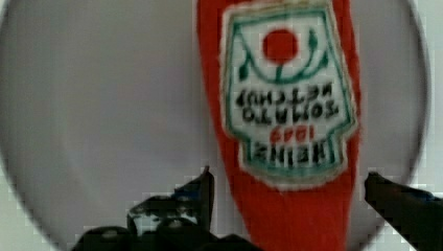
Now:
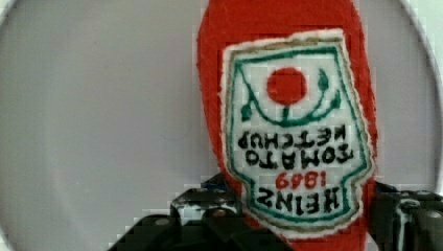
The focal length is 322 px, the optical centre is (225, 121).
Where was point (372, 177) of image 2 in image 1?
moved
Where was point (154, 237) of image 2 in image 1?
on the gripper
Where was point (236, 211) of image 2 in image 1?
on the gripper
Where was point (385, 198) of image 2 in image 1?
on the gripper
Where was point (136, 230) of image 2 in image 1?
on the gripper
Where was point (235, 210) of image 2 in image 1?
on the gripper
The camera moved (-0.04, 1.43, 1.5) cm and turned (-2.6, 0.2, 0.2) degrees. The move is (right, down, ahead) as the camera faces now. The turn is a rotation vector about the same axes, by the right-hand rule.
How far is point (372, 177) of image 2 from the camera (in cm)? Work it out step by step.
In image 1: it moved, so can't triangulate
Depth ≈ 13.7 cm
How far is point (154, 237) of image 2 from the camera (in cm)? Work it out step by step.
In image 1: it moves with the camera, so can't triangulate
Depth ≈ 9.4 cm
